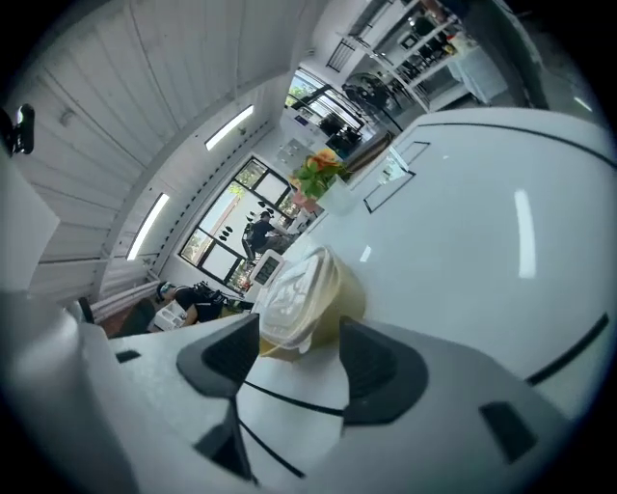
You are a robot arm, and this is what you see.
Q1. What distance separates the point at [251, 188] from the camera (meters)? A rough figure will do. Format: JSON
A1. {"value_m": 3.4}

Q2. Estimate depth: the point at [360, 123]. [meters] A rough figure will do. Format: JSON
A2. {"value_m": 3.4}

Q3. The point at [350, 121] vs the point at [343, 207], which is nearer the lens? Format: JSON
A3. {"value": "point at [343, 207]"}

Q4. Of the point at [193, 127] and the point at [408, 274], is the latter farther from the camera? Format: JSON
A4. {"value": false}

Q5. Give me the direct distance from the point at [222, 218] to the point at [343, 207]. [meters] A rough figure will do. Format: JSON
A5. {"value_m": 3.6}

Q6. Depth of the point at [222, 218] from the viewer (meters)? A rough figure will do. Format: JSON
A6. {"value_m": 3.2}

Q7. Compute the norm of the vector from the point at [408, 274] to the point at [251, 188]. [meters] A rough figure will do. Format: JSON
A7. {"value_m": 3.9}

